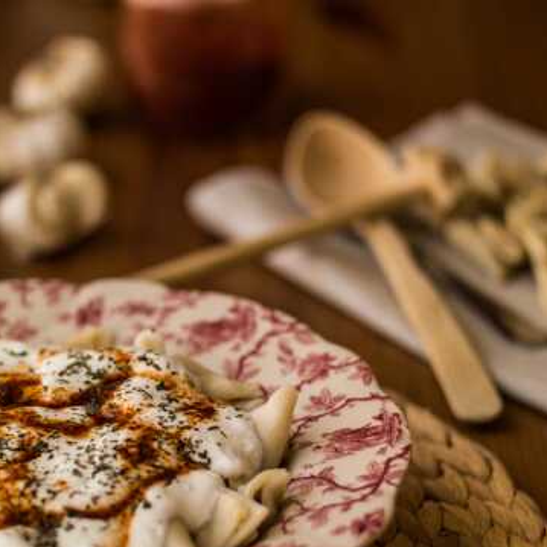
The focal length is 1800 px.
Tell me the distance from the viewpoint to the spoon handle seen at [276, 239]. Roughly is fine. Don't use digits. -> eighty-two centimetres
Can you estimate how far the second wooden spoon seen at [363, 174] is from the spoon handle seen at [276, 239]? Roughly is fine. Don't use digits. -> eleven centimetres
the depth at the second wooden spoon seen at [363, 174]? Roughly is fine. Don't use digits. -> ninety centimetres
